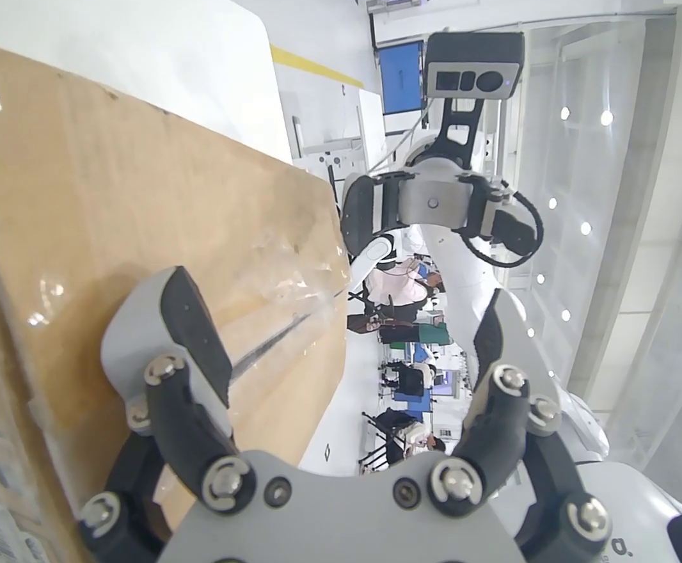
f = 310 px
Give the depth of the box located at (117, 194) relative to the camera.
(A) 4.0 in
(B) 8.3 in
(A)
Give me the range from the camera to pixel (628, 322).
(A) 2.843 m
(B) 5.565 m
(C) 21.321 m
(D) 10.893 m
(B)
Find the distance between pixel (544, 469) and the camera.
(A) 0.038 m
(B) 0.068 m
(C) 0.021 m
(B)
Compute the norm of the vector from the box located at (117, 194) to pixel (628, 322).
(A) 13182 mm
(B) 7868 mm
(B)
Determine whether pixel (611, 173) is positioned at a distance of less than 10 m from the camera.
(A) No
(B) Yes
(B)
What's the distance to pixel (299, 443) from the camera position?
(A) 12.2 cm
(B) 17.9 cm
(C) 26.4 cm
(C)
